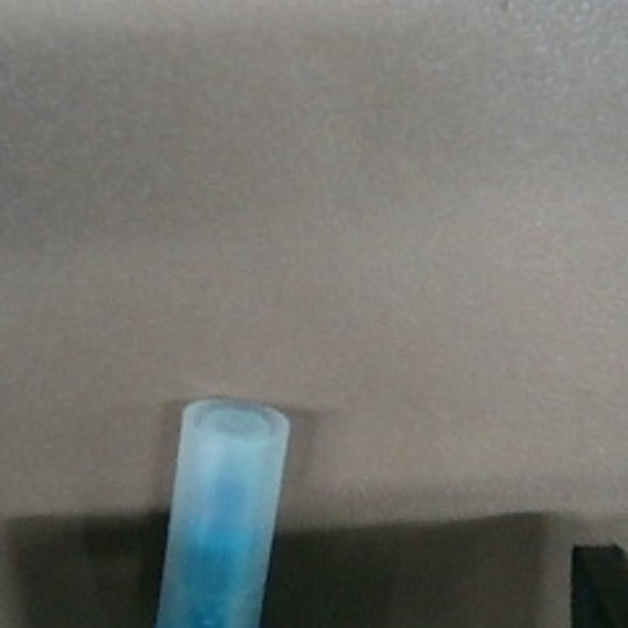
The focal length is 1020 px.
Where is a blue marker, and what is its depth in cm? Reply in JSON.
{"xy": [234, 443], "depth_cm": 14.2}
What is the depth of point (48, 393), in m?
0.148
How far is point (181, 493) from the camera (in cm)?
14.4
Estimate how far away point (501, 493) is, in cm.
15.2
